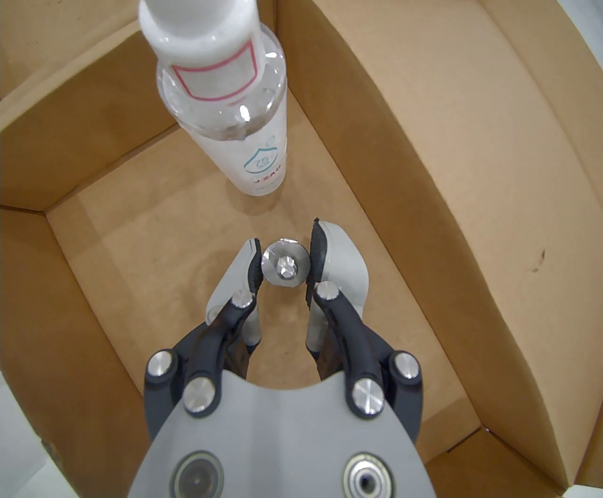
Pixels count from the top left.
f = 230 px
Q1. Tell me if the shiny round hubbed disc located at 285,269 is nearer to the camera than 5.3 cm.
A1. no

